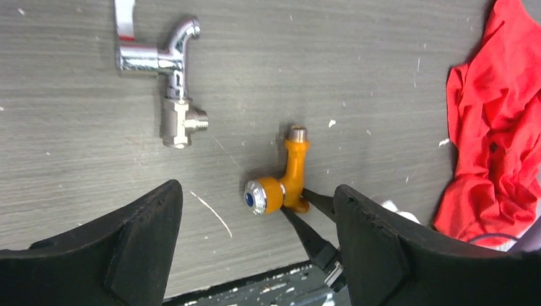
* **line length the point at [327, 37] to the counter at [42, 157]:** 29.7 centimetres.
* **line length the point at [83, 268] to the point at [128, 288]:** 2.6 centimetres.
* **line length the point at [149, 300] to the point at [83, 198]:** 21.2 centimetres.
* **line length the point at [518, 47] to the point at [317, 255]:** 49.0 centimetres.
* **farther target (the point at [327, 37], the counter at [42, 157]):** The point at [327, 37].
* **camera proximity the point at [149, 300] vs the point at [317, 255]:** The point at [149, 300].
